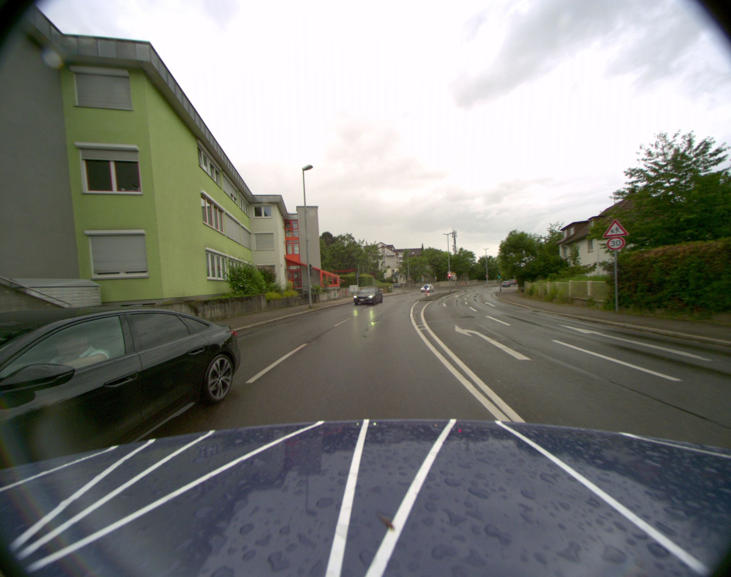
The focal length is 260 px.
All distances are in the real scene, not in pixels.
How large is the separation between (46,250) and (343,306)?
55.1ft

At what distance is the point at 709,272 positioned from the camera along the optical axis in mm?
7934

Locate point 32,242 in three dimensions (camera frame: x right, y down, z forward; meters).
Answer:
(-10.57, -1.55, 8.12)

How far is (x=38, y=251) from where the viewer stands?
27.0ft

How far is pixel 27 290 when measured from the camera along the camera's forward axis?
7.47 m

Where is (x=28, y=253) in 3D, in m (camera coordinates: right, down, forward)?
(-10.51, -1.17, 7.98)

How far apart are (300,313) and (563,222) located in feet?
165

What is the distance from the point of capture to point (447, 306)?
20.5 metres

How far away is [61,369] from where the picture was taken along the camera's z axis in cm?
222

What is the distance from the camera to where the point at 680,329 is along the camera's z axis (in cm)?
797

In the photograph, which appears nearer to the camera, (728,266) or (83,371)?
(83,371)

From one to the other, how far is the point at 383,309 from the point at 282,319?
7700 millimetres

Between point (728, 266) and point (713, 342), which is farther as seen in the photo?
point (728, 266)

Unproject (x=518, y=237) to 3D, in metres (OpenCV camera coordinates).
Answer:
(19.44, -6.89, 32.85)

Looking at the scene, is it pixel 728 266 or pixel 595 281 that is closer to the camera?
pixel 728 266

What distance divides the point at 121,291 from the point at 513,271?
3757cm

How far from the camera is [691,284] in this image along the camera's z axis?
27.8 ft

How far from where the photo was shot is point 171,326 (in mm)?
3170

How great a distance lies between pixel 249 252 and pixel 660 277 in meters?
26.9

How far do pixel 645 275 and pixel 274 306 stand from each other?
19.5m

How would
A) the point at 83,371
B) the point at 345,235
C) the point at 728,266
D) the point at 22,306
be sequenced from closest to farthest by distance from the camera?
the point at 83,371, the point at 22,306, the point at 728,266, the point at 345,235

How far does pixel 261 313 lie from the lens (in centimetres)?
1612

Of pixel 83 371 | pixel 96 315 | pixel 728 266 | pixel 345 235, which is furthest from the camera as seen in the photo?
pixel 345 235
